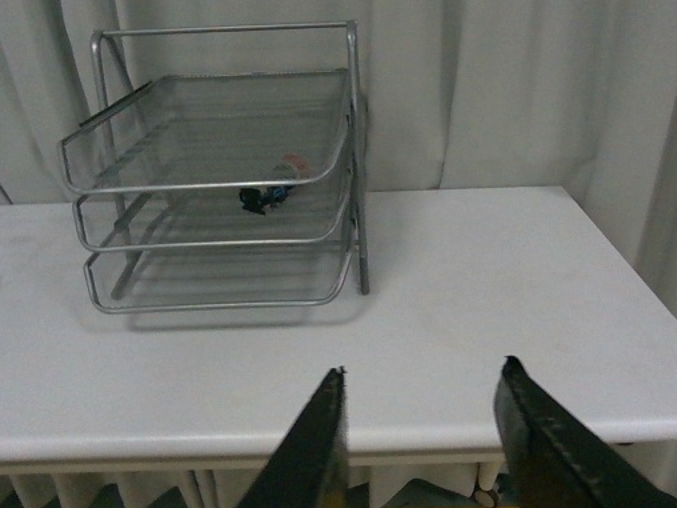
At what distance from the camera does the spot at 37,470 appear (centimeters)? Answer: 44.4
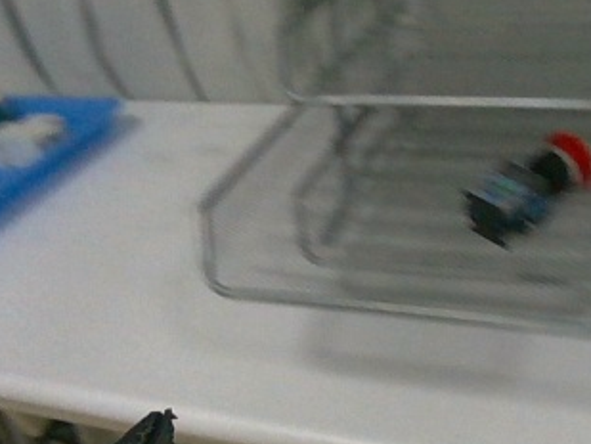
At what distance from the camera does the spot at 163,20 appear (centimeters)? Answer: 85.1
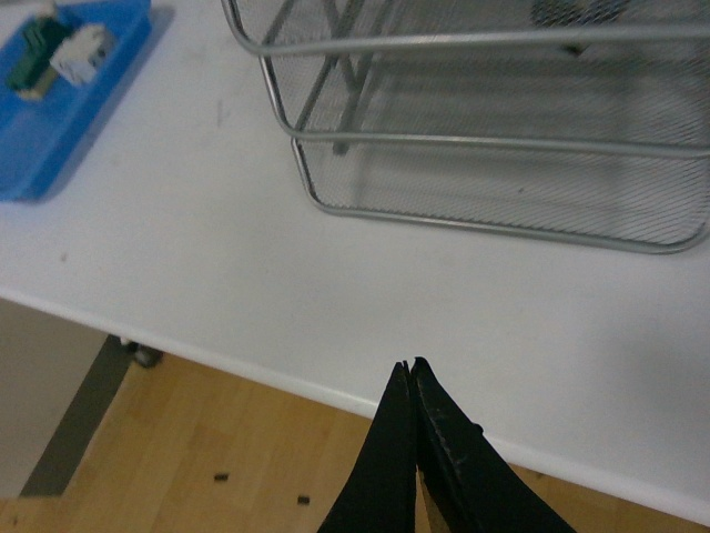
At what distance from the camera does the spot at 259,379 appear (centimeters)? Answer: 32.3
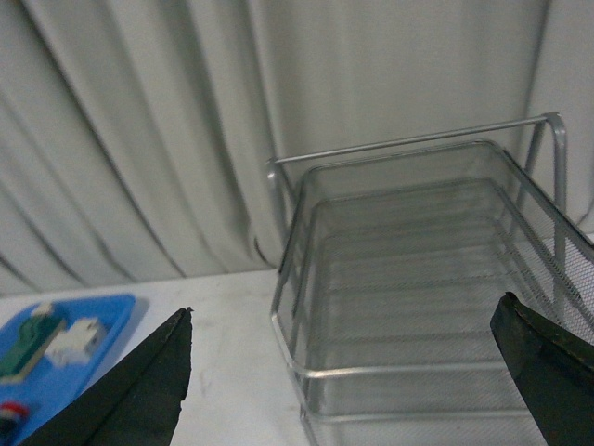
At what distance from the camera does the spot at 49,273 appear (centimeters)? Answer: 72.1
